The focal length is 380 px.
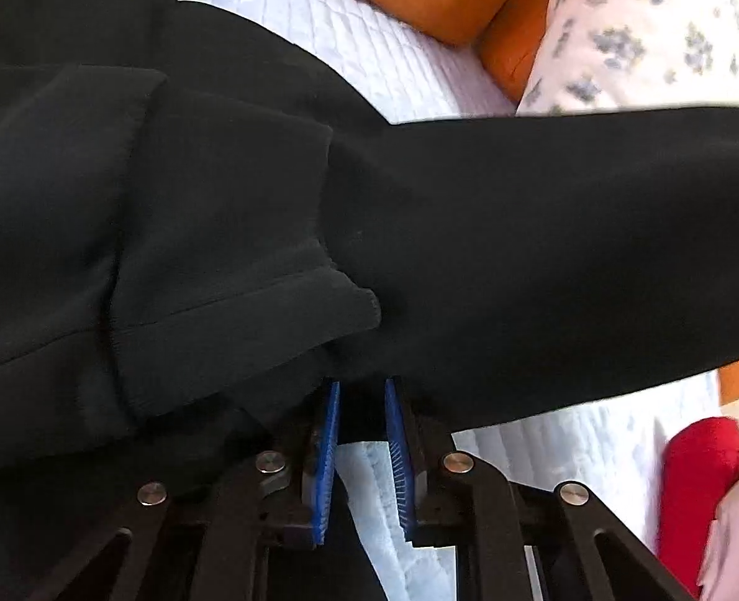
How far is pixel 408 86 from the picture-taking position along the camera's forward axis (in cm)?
22.6

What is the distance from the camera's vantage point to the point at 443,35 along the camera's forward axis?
0.298 meters

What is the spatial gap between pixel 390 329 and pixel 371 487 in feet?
0.175

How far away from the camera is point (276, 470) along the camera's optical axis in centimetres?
6.9

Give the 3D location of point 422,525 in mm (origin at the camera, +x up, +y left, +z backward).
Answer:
(-43, -10, -63)

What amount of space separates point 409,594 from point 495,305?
0.105m

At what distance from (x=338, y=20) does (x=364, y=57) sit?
46 mm

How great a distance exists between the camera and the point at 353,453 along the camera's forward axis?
0.390ft

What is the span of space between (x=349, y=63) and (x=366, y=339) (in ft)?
0.572

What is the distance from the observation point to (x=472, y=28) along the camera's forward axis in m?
0.294

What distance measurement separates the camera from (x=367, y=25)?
24.0 centimetres

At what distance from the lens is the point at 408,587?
107 millimetres

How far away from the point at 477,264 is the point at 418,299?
0.071 feet

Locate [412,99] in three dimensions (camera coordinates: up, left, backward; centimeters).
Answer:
(12.8, -2.8, -22.0)

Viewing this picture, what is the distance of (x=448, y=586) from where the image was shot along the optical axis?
115mm

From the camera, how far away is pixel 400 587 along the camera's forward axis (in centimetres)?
10.5

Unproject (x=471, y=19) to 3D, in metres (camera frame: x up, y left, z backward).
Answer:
(0.265, -0.100, -0.282)
